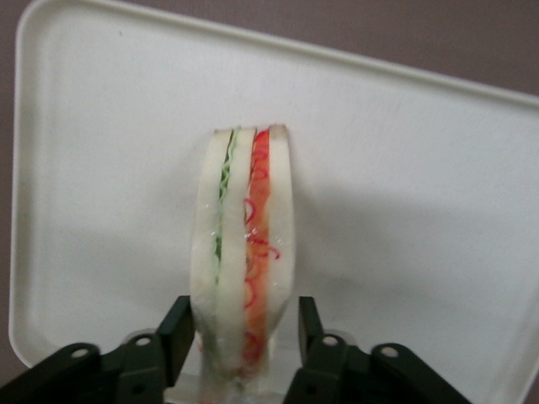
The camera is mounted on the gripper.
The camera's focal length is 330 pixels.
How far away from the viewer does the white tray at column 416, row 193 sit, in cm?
20.9 cm

